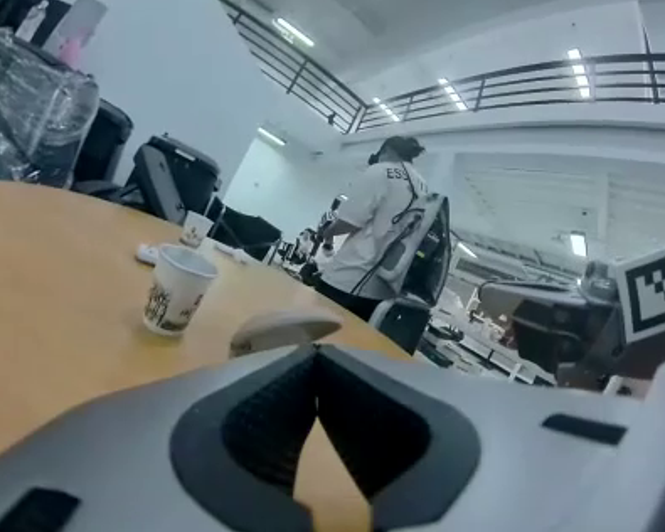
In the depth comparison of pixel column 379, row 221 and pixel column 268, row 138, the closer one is pixel column 379, row 221.
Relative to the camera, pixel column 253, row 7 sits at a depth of 4.15m.
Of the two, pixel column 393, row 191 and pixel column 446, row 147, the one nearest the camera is pixel column 393, row 191.
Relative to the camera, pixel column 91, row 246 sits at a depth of 0.31m.
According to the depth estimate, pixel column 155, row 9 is 1.23m from the camera.
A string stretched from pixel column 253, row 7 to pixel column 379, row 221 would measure 7.24m.
